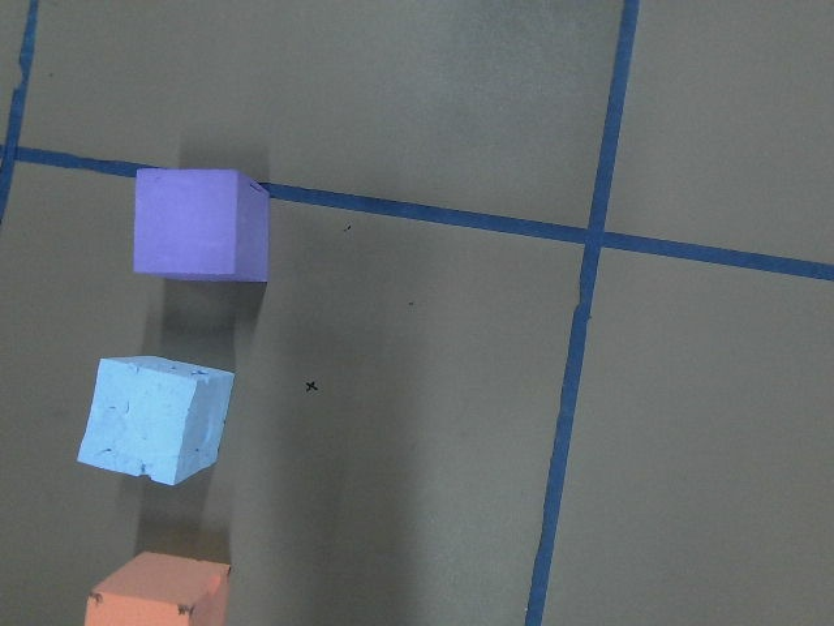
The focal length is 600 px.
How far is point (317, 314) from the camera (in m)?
0.394
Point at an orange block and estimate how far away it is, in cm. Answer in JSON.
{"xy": [160, 590], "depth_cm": 34.7}
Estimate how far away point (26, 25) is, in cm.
41.0
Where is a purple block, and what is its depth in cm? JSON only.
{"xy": [201, 228], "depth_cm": 33.9}
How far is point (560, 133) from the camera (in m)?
0.387
